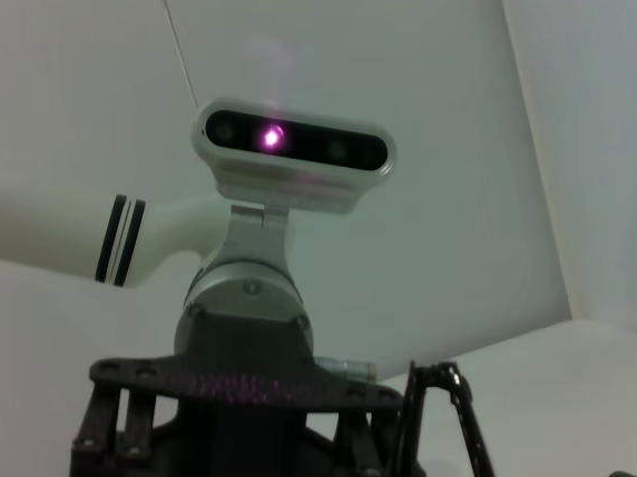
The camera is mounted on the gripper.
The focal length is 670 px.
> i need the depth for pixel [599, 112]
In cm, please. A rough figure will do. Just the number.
66
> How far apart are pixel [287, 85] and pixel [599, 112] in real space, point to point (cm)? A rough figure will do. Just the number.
31
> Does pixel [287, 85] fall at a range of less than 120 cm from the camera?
Yes.
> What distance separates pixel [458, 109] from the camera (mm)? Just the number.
748
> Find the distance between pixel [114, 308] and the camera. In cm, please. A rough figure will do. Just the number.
71
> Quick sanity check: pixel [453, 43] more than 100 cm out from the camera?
No.
